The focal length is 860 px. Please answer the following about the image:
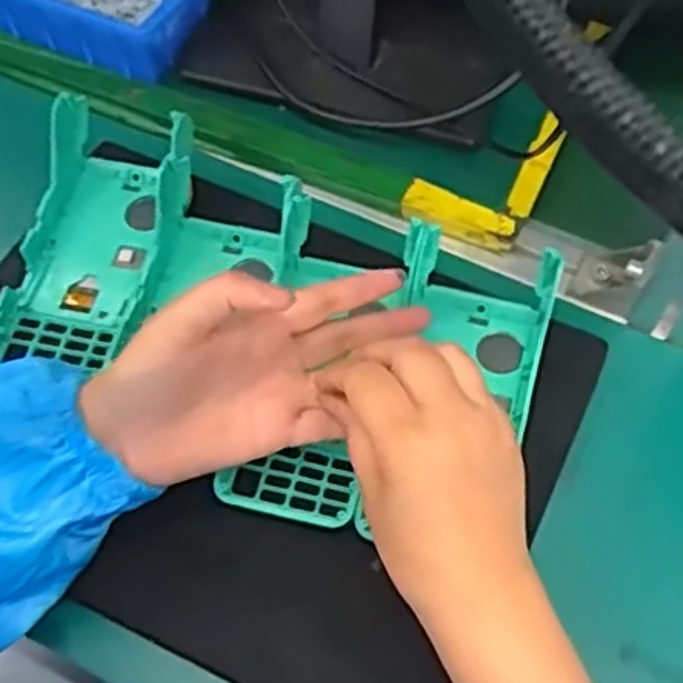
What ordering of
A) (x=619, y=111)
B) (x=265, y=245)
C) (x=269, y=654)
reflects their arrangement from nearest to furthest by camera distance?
(x=269, y=654) → (x=265, y=245) → (x=619, y=111)

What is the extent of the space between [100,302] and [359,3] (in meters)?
0.25

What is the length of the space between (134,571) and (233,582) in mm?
49

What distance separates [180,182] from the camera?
0.52 metres

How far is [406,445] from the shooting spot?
364 millimetres

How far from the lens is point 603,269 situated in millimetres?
510

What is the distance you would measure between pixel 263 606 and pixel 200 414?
105 millimetres

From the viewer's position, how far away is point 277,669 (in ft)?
1.42

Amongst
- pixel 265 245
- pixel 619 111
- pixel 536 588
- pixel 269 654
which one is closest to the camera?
pixel 536 588

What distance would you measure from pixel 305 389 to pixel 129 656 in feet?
0.51

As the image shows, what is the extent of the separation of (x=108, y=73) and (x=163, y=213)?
0.15 m

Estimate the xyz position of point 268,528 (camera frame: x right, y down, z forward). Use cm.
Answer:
(-3.7, 9.5, 44.5)

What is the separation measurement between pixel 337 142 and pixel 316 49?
0.07 meters

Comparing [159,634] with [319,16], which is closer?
[159,634]

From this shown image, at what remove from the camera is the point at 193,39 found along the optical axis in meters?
0.61

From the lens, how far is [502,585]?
36.5 centimetres

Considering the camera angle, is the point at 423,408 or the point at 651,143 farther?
the point at 651,143

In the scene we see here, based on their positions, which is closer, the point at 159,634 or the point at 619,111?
the point at 159,634

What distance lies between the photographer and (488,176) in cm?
55.6

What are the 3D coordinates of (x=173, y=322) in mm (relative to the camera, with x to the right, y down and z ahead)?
(-73, -9, 381)

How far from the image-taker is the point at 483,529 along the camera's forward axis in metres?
0.37

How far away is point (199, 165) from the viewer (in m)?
0.56

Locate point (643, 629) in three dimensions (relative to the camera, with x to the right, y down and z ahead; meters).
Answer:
(0.152, 0.145, 0.431)
